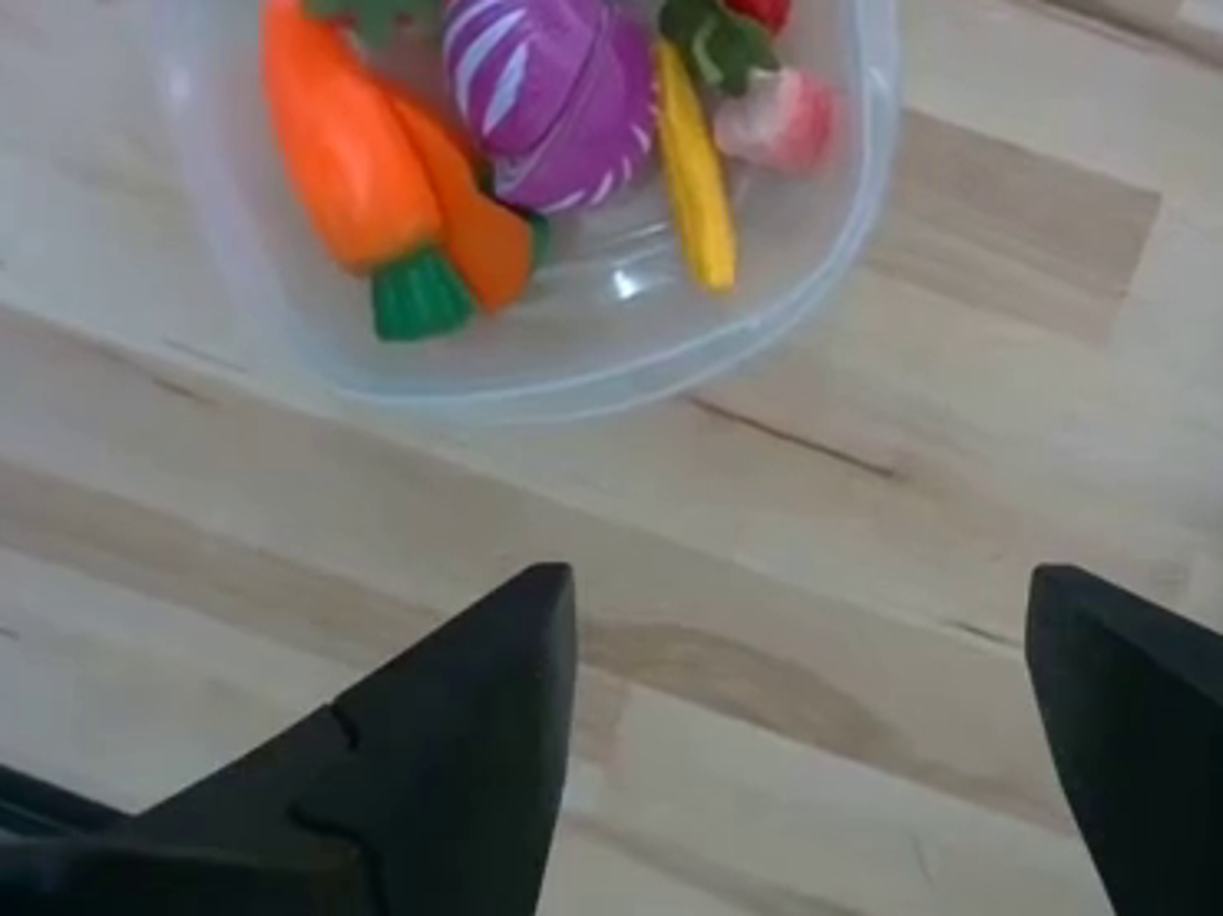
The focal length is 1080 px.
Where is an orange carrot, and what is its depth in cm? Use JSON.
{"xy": [355, 166], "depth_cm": 25.9}
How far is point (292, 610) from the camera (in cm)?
32.4
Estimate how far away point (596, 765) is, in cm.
32.2
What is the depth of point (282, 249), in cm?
30.8
